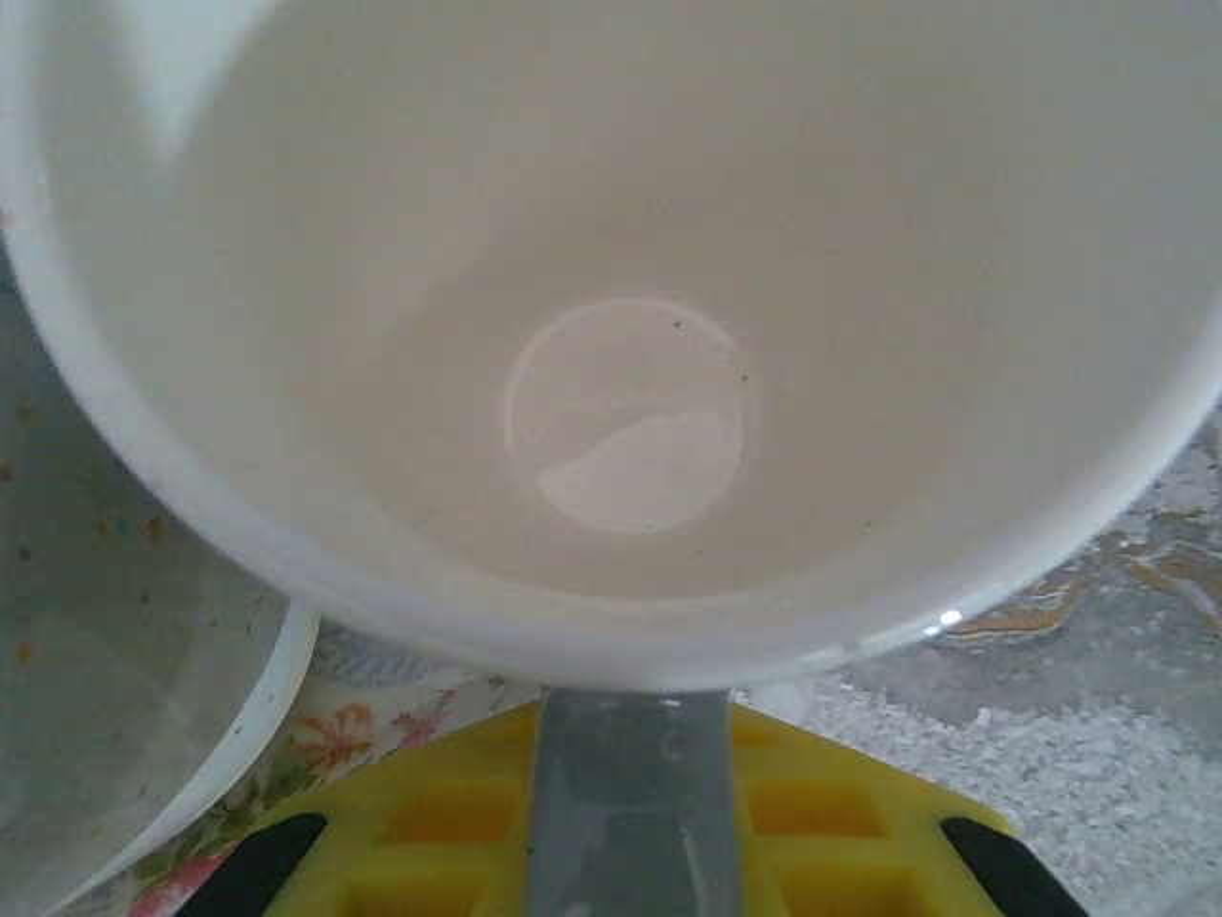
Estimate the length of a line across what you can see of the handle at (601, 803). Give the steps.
Real size: about 1.6 cm
Endpoints: (531, 803), (732, 803)
Size in the image = 732 - 531 = 201 px
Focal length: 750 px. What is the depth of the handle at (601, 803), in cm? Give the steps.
Depth = focal length * real size / size in the image = 750 * 1.6 / 201 = 6.0 cm
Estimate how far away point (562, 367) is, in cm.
13.5
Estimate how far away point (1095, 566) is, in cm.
15.4
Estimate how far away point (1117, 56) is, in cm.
6.2
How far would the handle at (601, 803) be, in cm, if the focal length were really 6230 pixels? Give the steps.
Depth = focal length * real size / size in the image = 6230 * 1.6 / 201 = 49.6 cm
